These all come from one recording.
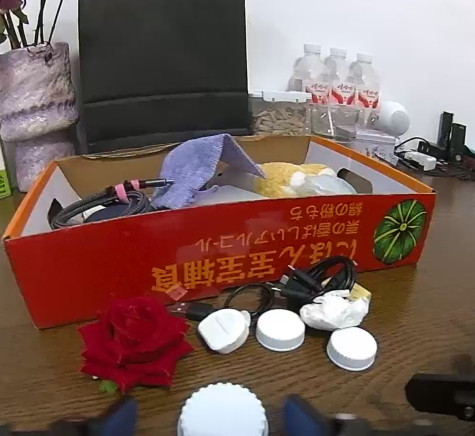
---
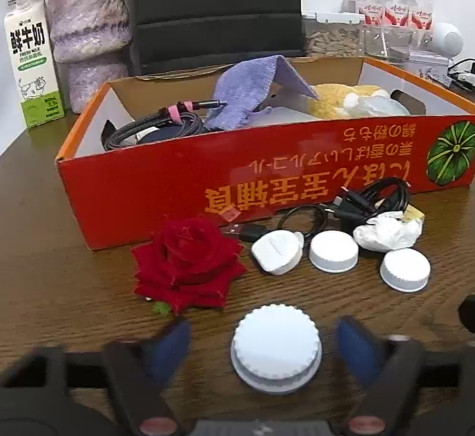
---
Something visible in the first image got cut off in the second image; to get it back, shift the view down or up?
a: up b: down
a: up
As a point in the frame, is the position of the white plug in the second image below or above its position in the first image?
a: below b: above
b: above
